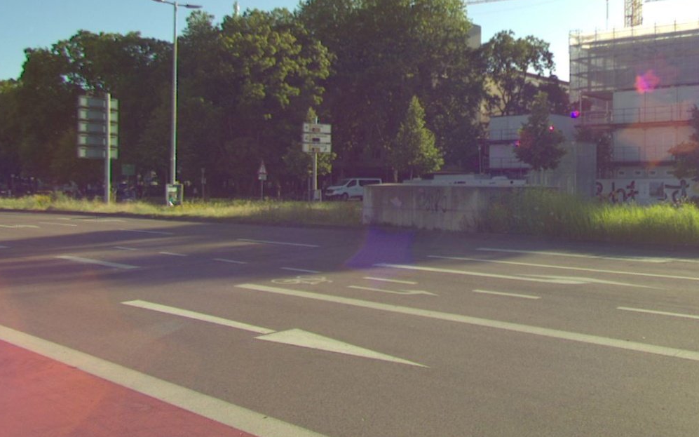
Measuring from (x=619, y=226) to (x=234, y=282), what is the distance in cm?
751

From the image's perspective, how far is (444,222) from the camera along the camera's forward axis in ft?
55.0

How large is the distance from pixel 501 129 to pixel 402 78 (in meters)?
11.5

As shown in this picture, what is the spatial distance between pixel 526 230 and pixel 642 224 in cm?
278

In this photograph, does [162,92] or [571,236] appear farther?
[162,92]

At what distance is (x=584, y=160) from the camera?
43.5m

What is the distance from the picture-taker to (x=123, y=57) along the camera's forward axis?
258ft

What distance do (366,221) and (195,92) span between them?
4928 centimetres

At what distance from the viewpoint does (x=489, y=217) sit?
16.2 meters

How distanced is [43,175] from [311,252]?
74.8 metres

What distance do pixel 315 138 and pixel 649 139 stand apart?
25.5 m

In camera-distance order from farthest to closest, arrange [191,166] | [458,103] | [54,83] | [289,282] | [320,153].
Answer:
[54,83] > [458,103] > [191,166] > [320,153] > [289,282]

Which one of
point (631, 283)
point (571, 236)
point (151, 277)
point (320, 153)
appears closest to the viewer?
point (631, 283)

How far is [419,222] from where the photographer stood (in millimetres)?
17356

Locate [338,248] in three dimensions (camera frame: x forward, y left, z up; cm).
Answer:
(1485, 19, -60)

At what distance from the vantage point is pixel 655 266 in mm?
10518

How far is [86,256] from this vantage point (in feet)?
48.5

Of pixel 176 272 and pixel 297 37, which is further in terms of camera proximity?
pixel 297 37

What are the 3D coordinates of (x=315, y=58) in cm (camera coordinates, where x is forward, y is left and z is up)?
(6811, 319, 1515)

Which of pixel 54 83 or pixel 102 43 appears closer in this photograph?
pixel 102 43

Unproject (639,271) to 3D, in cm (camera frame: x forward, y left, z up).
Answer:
(1003, -430, -78)

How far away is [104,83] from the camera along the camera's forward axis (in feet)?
254

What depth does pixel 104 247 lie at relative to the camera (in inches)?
666
